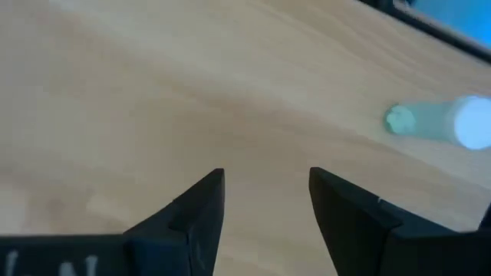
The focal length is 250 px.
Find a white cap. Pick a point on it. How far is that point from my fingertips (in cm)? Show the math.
Where the fingertips would meet: pixel (269, 179), depth ~ 10.9 cm
White cap: pixel (469, 122), depth ~ 12.3 cm
Forward = object depth - fingertip depth = 12.3 - 10.9 = 1.4 cm
Right of the fingertips ~ 10.2 cm
Down from the fingertips ~ -2.6 cm
Distance = sqrt(forward**2 + right**2 + down**2) = sqrt(1.4**2 + 10.2**2 + (-2.6)**2) = 10.6 cm
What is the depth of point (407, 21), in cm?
19.5
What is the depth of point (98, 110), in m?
0.167
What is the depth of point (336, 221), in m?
0.082
